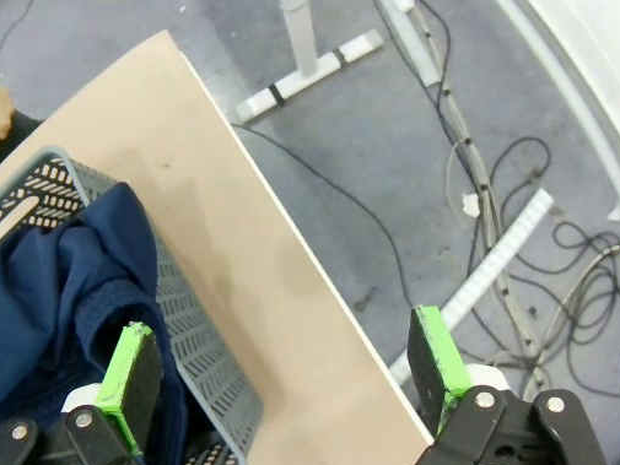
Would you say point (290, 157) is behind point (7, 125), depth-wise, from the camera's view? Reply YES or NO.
YES.
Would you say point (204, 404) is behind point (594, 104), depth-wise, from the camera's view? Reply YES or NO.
NO.
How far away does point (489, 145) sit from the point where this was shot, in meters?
Looks like 1.26 m.
